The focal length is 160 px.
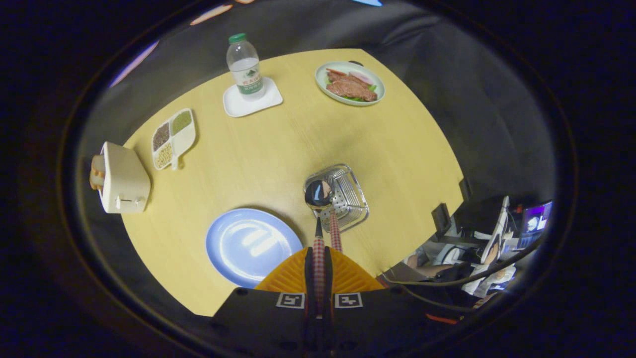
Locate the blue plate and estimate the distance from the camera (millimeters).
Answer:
(251, 246), 289 millimeters

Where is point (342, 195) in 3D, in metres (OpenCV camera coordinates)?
(0.044, 0.022, 0.334)

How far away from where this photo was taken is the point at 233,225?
0.283 meters

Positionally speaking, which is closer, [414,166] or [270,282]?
[270,282]

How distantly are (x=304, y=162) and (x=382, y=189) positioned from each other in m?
0.188

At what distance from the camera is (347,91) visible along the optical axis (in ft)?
1.138

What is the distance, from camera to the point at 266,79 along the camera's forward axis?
1.087ft

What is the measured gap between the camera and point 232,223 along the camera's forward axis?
0.282 m

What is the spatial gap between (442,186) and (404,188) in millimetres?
164

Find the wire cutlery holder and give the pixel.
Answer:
[343, 196]

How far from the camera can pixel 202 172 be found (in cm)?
29.0

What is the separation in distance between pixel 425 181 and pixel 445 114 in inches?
21.03

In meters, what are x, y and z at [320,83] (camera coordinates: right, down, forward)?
(-0.002, -0.306, 0.344)

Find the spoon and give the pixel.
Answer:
(319,194)

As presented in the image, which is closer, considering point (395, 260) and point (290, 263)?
point (290, 263)

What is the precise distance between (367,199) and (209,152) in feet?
1.228

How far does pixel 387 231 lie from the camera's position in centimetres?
34.6

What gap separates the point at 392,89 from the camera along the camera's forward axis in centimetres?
41.2

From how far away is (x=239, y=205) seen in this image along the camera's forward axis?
0.987 feet
